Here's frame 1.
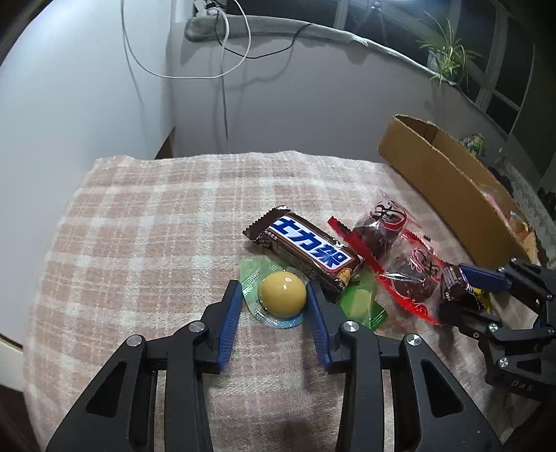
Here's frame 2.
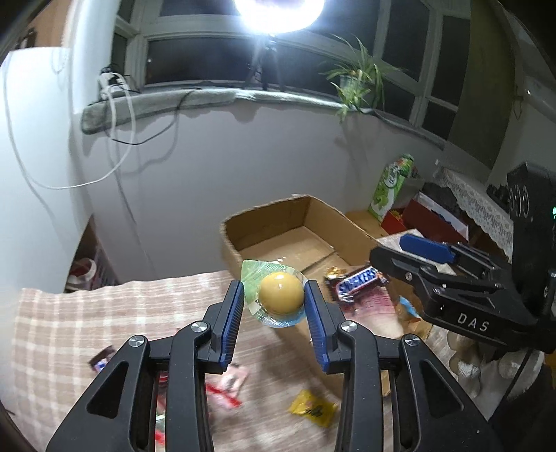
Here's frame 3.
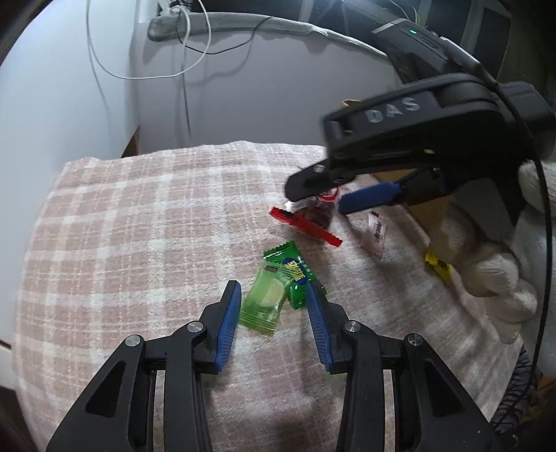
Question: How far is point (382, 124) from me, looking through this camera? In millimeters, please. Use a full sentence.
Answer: The camera is separated from point (382, 124) by 62 millimeters.

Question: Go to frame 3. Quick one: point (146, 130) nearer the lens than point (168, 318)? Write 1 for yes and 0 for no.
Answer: 0

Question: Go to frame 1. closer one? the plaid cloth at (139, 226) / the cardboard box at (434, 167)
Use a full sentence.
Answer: When the plaid cloth at (139, 226) and the cardboard box at (434, 167) are compared by distance to the camera, the closer is the plaid cloth.

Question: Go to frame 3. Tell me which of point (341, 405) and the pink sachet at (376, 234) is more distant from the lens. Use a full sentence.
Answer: Depth comparison of point (341, 405) and the pink sachet at (376, 234): the farther is the pink sachet at (376, 234).

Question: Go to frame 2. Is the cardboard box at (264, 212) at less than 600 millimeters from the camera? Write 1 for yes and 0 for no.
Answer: 1

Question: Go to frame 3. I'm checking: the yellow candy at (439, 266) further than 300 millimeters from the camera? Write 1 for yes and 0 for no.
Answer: 0

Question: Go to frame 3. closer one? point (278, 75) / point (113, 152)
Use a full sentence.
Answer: Checking point (278, 75) against point (113, 152), the one with less depth is point (113, 152).

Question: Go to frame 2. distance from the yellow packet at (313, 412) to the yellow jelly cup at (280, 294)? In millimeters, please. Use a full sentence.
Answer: The estimated distance from the yellow jelly cup at (280, 294) to the yellow packet at (313, 412) is 143 millimeters.

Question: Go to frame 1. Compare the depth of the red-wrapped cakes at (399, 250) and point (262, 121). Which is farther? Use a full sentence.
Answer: Between point (262, 121) and the red-wrapped cakes at (399, 250), the one that lies farther from the camera is point (262, 121).

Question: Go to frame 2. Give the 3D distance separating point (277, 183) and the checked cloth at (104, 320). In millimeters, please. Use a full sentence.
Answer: The actual distance between point (277, 183) and the checked cloth at (104, 320) is close to 587 millimeters.

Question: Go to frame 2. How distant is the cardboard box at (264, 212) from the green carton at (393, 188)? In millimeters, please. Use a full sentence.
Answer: A straight line from the green carton at (393, 188) to the cardboard box at (264, 212) would be 704 millimeters long.

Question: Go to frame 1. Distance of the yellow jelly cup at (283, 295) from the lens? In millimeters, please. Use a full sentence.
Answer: The yellow jelly cup at (283, 295) sits 105 millimeters from the camera.

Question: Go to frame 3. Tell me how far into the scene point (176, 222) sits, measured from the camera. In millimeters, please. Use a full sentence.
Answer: From where the picture was taken, point (176, 222) is about 148 millimeters away.

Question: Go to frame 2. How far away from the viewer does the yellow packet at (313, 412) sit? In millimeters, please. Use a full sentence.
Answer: From where the picture was taken, the yellow packet at (313, 412) is about 142 millimeters away.

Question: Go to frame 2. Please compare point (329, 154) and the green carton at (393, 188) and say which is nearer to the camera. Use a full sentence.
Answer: Comparing point (329, 154) with the green carton at (393, 188), the nearer to the camera is point (329, 154).

